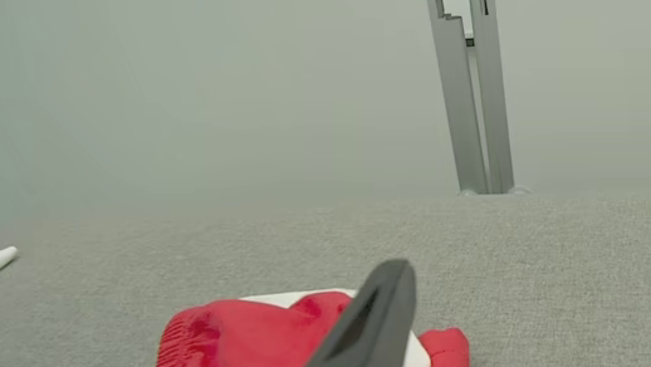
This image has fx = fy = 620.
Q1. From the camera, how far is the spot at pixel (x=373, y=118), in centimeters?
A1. about 84 cm

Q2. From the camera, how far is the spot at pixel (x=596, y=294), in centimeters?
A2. about 32 cm

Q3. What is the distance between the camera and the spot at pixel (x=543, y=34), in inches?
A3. about 28 in

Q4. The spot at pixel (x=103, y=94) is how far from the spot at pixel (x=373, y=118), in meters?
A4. about 0.39 m

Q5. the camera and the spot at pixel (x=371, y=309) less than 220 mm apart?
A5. yep

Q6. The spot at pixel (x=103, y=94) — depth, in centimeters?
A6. about 99 cm

